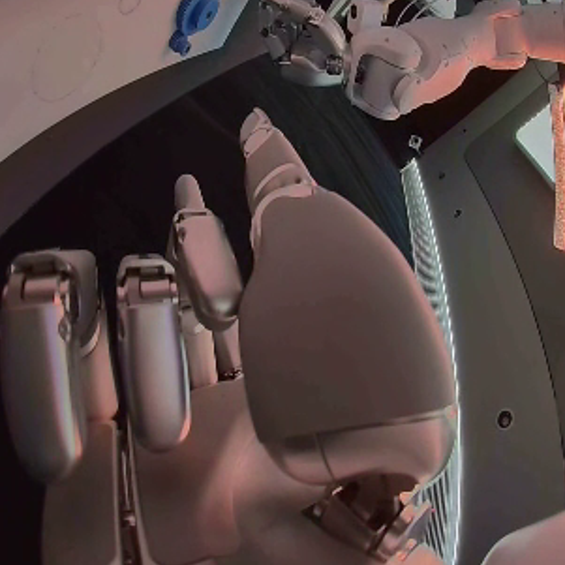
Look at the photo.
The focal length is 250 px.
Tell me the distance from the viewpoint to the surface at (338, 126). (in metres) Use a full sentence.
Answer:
The image puts the surface at (338, 126) at a depth of 1.88 meters.
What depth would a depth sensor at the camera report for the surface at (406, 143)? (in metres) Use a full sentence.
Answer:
Relative to the camera, the surface at (406, 143) sits at a depth of 2.42 meters.
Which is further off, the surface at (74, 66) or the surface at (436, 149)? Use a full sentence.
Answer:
Of the surface at (74, 66) and the surface at (436, 149), the camera is farther from the surface at (436, 149).
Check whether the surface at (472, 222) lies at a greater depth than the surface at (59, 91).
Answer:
yes
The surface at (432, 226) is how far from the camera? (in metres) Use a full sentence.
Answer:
From the viewpoint of this photo, the surface at (432, 226) is 1.94 meters away.
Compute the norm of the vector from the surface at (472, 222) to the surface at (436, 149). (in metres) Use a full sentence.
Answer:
The surface at (436, 149) lies at a distance from the surface at (472, 222) of about 1.05 meters.
